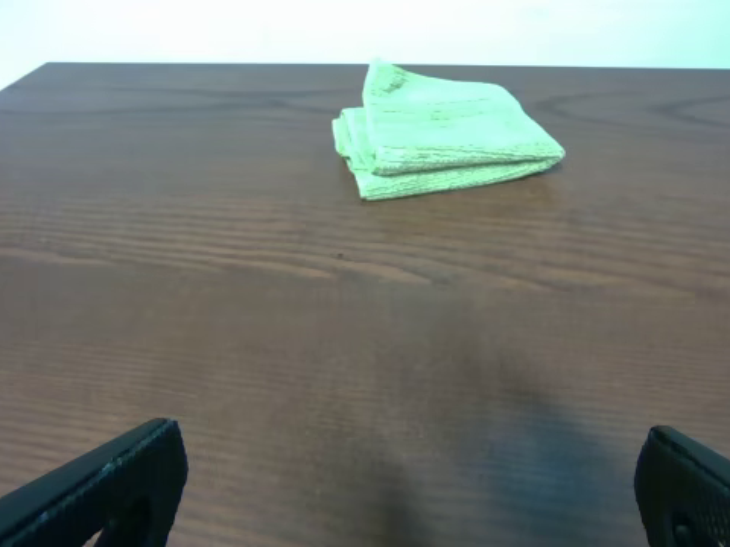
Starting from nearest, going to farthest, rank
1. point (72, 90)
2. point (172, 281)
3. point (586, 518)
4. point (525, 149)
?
point (586, 518) → point (172, 281) → point (525, 149) → point (72, 90)

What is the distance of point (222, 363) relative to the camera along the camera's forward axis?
280 mm

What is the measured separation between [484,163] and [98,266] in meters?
0.283

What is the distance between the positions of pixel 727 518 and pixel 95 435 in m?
0.269

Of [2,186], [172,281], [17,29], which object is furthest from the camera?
[17,29]

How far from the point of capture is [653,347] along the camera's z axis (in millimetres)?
257

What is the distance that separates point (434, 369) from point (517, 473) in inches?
2.65

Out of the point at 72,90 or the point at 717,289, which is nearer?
the point at 717,289

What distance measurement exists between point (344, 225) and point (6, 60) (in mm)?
593

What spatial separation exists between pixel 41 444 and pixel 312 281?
0.162 metres

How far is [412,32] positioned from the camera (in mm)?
554

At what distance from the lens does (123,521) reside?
0.277 feet

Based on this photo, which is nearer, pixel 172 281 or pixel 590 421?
pixel 590 421

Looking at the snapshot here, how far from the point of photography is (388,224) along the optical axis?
1.167ft

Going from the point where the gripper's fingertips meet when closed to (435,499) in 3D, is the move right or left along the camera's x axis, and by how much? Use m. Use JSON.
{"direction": "right", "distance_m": 0.024}

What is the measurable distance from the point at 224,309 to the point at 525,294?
0.184m

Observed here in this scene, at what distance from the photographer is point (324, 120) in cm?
47.9

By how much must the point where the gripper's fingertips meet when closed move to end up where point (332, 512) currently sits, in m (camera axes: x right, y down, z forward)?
(-0.021, 0.070, 0.121)

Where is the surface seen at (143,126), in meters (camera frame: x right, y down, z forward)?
(-0.215, -0.143, 0.500)

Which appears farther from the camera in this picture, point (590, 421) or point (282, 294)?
point (282, 294)

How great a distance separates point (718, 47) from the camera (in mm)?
497

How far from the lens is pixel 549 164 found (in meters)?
0.372

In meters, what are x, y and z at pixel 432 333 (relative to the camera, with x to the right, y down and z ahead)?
(0.039, 0.034, 0.280)

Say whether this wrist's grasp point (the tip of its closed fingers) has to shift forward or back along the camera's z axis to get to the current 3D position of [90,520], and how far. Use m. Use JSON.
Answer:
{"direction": "back", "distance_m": 0.022}

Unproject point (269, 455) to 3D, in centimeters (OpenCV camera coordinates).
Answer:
(-4.5, 8.6, 23.8)

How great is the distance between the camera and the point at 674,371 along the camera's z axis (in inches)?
9.65

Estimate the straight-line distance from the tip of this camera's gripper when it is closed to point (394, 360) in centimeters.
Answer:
17.6
